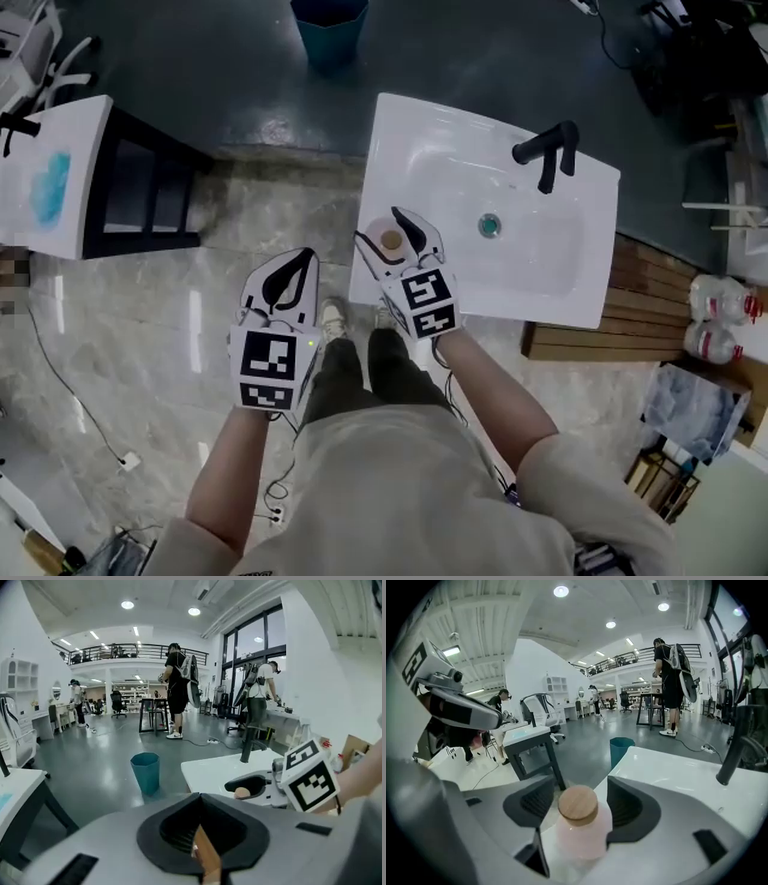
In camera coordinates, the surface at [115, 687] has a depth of 18 ft.
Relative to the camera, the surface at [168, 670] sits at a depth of 5 ft.
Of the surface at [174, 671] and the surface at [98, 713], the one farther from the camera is the surface at [98, 713].
